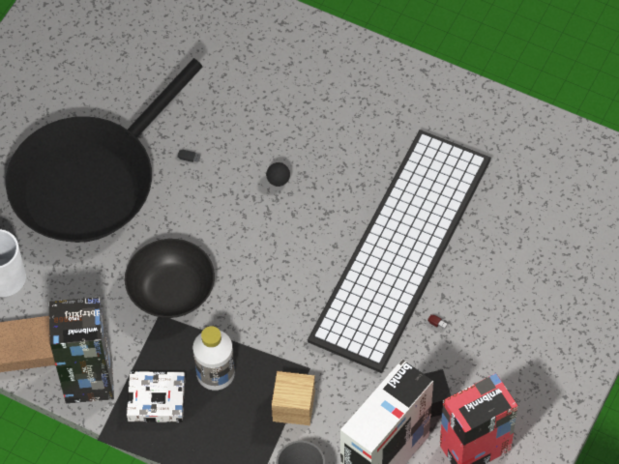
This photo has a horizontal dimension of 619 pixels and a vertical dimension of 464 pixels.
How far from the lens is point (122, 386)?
3380mm

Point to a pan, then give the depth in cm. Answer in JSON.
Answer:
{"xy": [85, 172], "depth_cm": 357.2}

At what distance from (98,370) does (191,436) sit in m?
0.183

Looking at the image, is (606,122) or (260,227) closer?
(260,227)

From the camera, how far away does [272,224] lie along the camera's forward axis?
3522 mm

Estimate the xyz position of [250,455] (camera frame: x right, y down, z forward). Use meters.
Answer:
(-0.090, 0.345, 3.316)

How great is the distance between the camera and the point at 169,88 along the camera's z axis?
3582 millimetres

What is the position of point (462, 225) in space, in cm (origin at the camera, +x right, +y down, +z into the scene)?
(25.0, -1.0, 351.5)

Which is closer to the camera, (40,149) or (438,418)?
(438,418)

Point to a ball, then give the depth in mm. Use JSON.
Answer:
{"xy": [278, 174], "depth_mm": 3526}

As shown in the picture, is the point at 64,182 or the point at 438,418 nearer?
the point at 438,418

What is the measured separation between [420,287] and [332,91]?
0.411 metres

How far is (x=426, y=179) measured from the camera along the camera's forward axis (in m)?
3.540

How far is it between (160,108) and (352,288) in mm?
453

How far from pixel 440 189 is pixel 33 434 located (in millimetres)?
1012

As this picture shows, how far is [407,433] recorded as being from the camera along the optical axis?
10.530 feet

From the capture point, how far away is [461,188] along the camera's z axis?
3.530 m

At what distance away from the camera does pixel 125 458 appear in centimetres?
403.2

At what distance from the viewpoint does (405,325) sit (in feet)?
11.203
